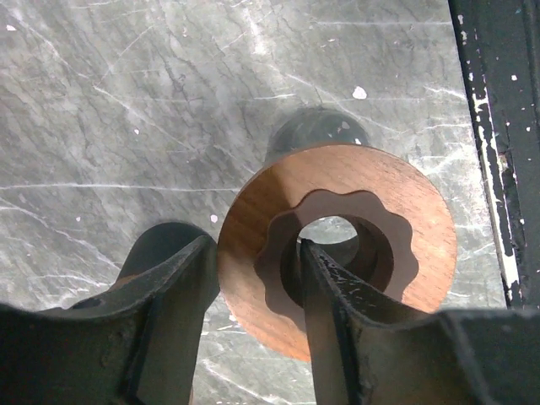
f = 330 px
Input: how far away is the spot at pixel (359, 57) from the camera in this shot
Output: The camera is 23.9 centimetres from the spot at pixel (359, 57).
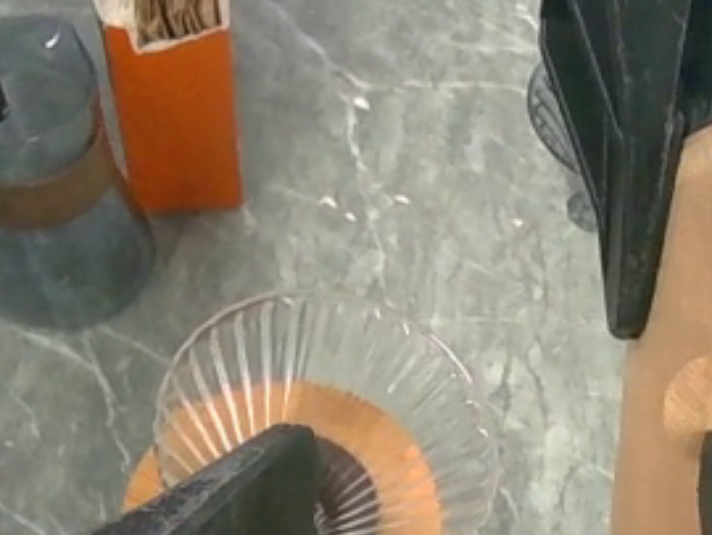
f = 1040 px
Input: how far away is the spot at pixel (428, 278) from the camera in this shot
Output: The camera is 56.6 centimetres from the spot at pixel (428, 278).
